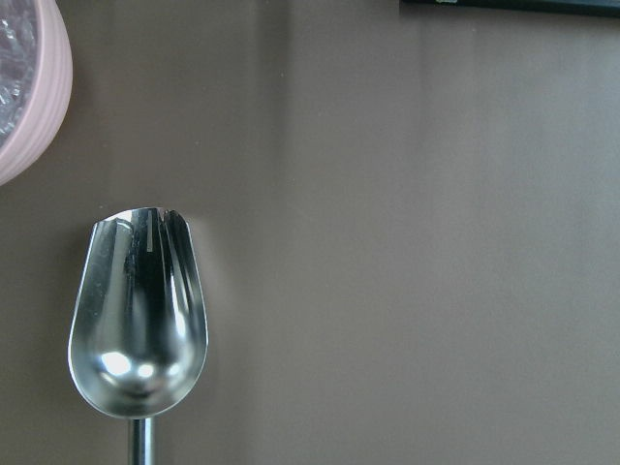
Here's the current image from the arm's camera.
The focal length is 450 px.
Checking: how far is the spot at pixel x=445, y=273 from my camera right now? Maybe 0.347m.
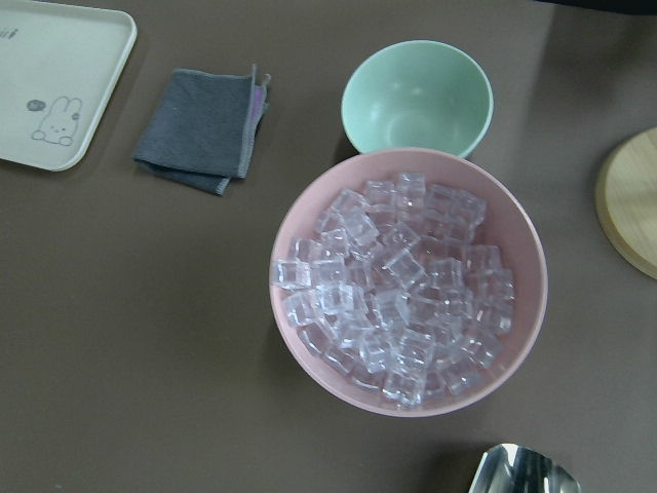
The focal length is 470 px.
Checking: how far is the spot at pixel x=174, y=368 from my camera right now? Maybe 0.456m.
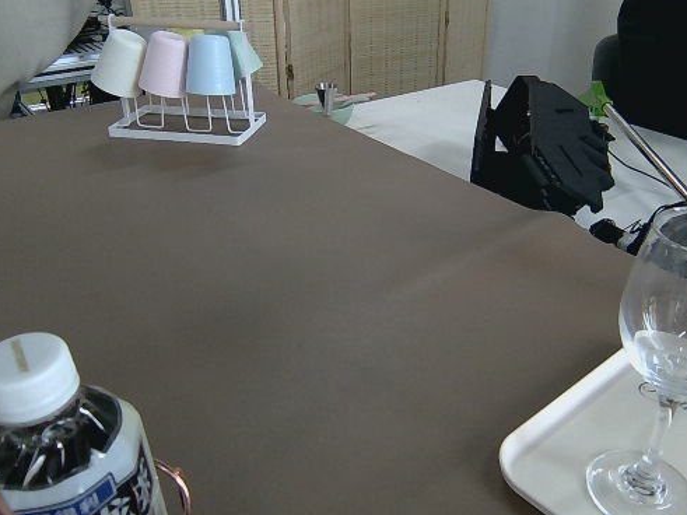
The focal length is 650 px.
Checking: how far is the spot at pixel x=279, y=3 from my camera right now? Maybe 1.775m.
